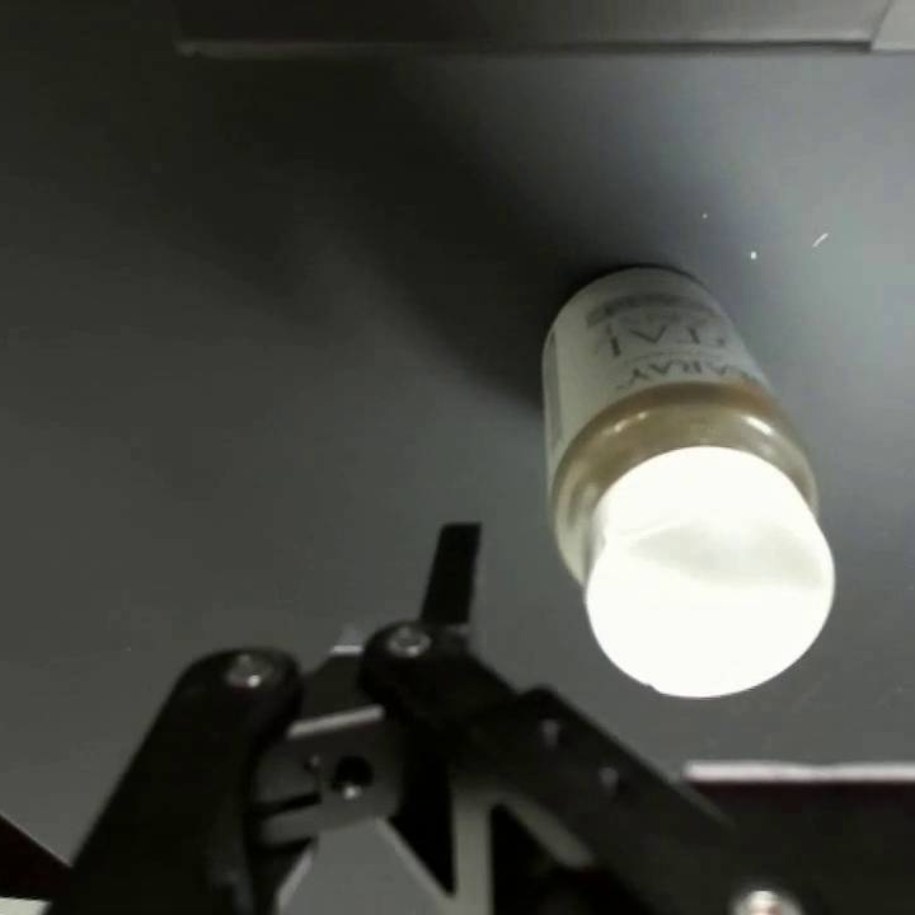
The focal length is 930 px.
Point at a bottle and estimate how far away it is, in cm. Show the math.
Position in the image: (681, 478)
Edges: (553, 523), (796, 442)
Span in pixels = √((796 - 553)² + (523 - 442)²) = 256 px
Real span ≈ 4.6 cm
Distance from the camera = focal length · real span / span in pixels = 930 · 4.6 / 256 = 16.7 cm
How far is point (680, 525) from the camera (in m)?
0.151
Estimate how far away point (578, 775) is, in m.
0.087
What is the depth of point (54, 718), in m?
0.303
